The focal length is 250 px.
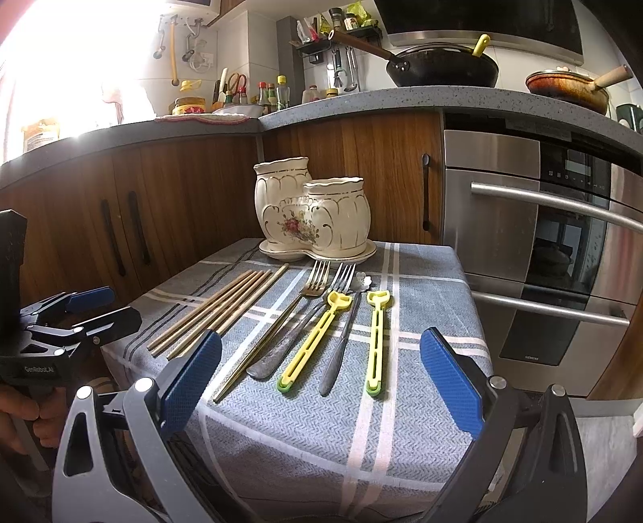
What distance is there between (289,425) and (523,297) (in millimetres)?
520

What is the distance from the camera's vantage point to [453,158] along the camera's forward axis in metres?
0.388

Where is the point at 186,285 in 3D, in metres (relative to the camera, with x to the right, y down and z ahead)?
(-0.196, 0.031, 0.329)

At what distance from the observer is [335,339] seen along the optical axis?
20.8 centimetres

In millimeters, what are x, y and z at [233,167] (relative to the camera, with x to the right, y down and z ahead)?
(-218, -247, 574)

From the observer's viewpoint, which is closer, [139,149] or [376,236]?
[139,149]

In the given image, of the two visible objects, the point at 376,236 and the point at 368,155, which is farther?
the point at 376,236

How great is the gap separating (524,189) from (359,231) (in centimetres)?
34.2

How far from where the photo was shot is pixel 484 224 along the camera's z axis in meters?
0.397

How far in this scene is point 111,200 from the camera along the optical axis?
33.1cm

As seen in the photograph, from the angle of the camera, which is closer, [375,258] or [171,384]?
[171,384]

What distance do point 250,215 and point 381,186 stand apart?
1.171 ft

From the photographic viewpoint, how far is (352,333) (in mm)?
212

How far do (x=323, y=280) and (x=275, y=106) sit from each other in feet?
2.795

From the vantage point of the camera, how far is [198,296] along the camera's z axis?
29.7 cm

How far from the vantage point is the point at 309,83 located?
1.010 meters

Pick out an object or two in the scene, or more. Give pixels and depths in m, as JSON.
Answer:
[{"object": "silver oven", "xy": [523, 250], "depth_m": 0.363}, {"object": "silver fork", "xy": [341, 277], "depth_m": 0.298}, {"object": "gold fork", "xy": [312, 287], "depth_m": 0.294}, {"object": "dark grey utensil", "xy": [341, 341], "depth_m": 0.204}, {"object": "desk", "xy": [421, 273], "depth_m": 0.304}]

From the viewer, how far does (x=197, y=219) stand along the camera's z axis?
51.5 centimetres
